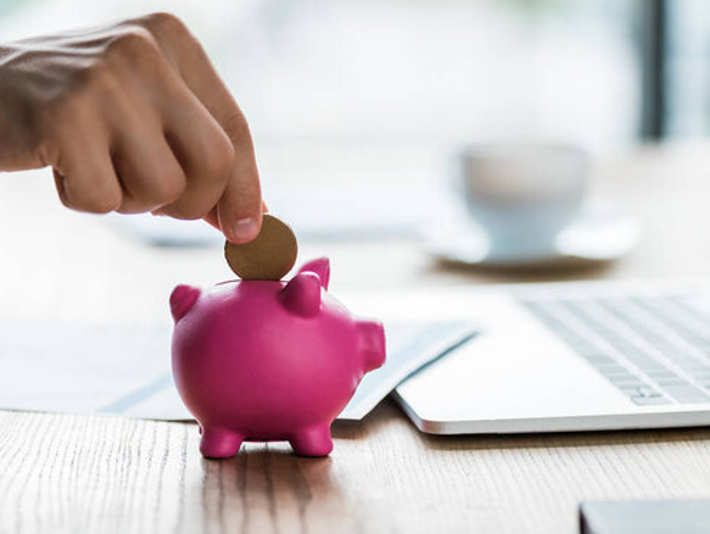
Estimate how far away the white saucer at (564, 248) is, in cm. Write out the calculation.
Edges: (425, 248), (642, 231)
Real span ≈ 11.8 cm
Apparent span = √((642 - 425)² + (248 - 231)²) = 218 px
Focal length ≈ 2000 px
Distance from the camera = focal length · real span / apparent span = 2000 · 11.8 / 218 = 108.3 cm
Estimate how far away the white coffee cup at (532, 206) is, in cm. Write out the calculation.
Edges: (461, 178), (588, 178)
Real span ≈ 6.8 cm
Apparent span = 588 - 461 = 127 px
Distance from the camera = focal length · real span / apparent span = 2000 · 6.8 / 127 = 107.1 cm
